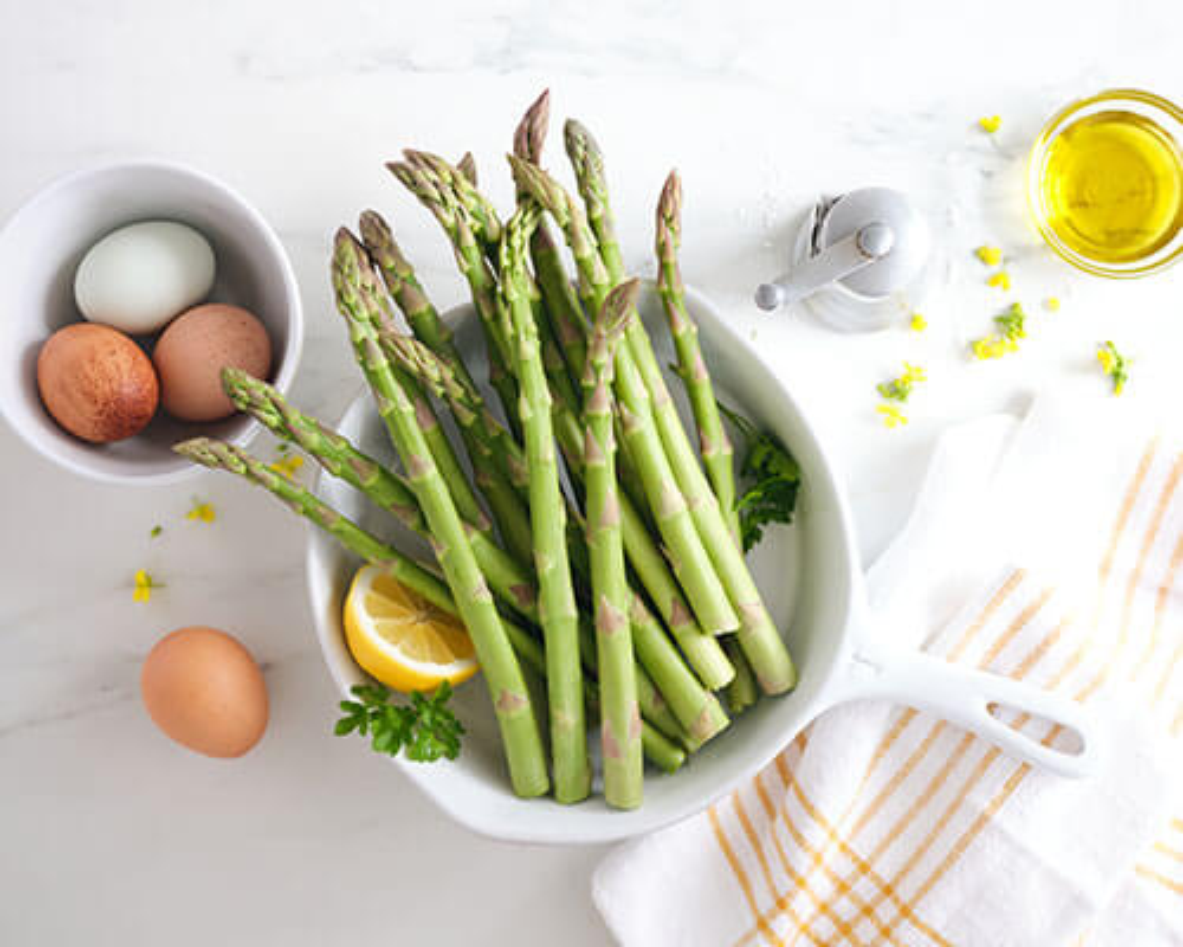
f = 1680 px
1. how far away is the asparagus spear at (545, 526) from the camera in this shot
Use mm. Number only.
625
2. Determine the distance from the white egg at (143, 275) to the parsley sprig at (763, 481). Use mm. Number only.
258
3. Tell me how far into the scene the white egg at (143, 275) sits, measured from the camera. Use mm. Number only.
657
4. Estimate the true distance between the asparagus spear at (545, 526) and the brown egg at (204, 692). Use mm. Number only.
160
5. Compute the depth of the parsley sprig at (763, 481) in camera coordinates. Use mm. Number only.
676
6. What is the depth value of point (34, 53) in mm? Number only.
717
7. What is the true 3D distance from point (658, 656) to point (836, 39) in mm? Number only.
277
